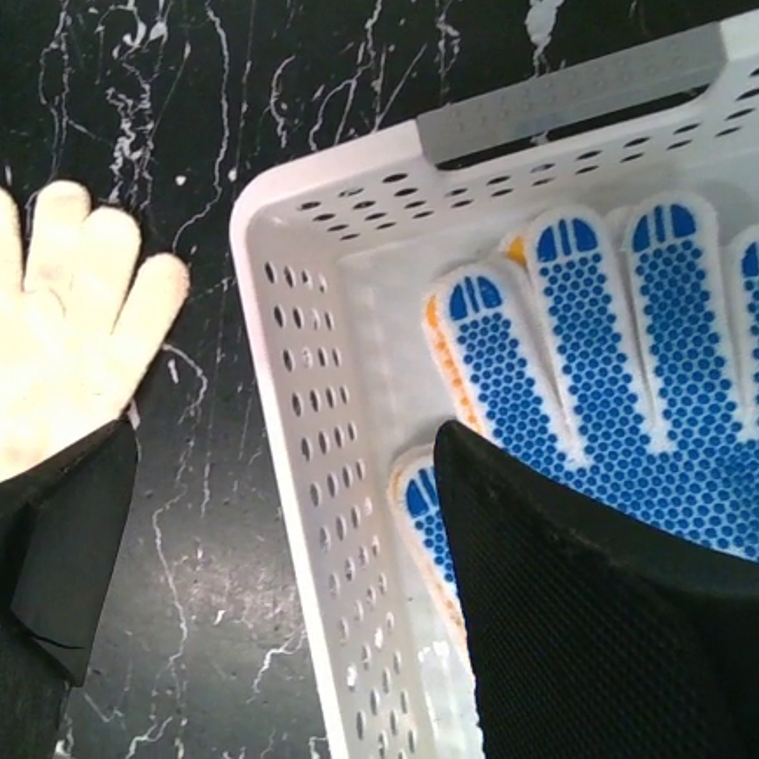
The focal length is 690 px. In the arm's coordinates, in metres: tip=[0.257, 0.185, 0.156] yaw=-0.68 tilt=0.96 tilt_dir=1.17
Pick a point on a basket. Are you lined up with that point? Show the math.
Basket: pixel (343, 233)
Going straight down, the gripper lands at: (416, 410)
Offset right in the picture ~ -0.021 m
Offset up in the picture ~ 0.068 m
Picture right, in the arm's axes = (cos(yaw), sin(yaw)) = (cos(-0.68), sin(-0.68)) = (0.778, -0.629)
Picture up, in the arm's axes = (-sin(yaw), cos(yaw)) = (0.629, 0.778)
Move = offset right * picture right + offset up * picture up = -0.021 * (0.778, -0.629) + 0.068 * (0.629, 0.778) = (0.026, 0.066) m
New position = tip + move = (0.257, 0.185) + (0.026, 0.066) = (0.283, 0.251) m
Length of the move = sqrt(0.026**2 + 0.066**2) = 0.071 m
Lined up (within 0.02 m)? 0.071 >= 0.02, so no
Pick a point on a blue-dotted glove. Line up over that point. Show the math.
Blue-dotted glove: pixel (667, 408)
Going straight down, the gripper lands at: (416, 410)
Offset right in the picture ~ 0.087 m
Offset up in the picture ~ 0.004 m
Picture right, in the arm's axes = (cos(yaw), sin(yaw)) = (cos(-0.68), sin(-0.68)) = (0.778, -0.629)
Picture up, in the arm's axes = (-sin(yaw), cos(yaw)) = (0.629, 0.778)
Move = offset right * picture right + offset up * picture up = 0.087 * (0.778, -0.629) + 0.004 * (0.629, 0.778) = (0.070, -0.052) m
New position = tip + move = (0.257, 0.185) + (0.070, -0.052) = (0.327, 0.133) m
Length of the move = sqrt(0.070**2 + (-0.052)**2) = 0.087 m
Lined up to begin with (within 0.02 m)? 0.087 >= 0.02, so no
